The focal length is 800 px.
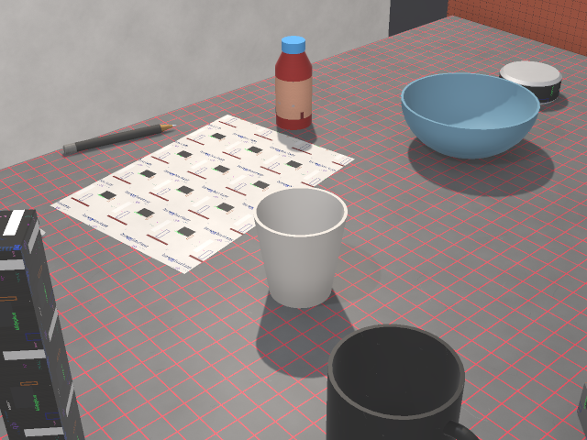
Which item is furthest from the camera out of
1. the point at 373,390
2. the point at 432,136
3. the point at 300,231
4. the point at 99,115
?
the point at 99,115

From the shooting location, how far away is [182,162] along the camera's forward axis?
973 millimetres

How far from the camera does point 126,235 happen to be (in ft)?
2.756

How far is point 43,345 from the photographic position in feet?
1.623

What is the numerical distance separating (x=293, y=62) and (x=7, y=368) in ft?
1.990

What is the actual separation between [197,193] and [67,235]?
0.504 ft

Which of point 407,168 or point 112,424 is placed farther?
point 407,168

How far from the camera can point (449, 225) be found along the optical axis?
2.799ft

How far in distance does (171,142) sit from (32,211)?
0.540 m

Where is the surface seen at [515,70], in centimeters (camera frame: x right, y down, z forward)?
(31.3, -21.2, 112.3)

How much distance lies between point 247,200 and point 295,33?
0.615m

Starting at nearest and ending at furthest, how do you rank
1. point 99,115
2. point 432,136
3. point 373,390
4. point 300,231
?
point 373,390 → point 300,231 → point 432,136 → point 99,115

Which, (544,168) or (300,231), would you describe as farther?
(544,168)

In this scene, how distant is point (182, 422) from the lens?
62.0 cm

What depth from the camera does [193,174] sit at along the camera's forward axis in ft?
3.110

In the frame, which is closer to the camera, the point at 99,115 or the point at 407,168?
the point at 407,168

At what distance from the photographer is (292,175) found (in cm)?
94.5

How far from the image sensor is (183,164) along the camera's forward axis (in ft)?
3.179

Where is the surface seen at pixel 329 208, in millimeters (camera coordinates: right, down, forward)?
(34, -11, 742)

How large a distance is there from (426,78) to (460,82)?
0.166 feet

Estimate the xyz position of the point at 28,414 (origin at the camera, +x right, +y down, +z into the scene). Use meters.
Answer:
(-0.174, 0.128, 0.524)

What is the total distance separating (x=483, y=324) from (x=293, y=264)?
0.181 m

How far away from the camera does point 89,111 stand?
3.963 feet
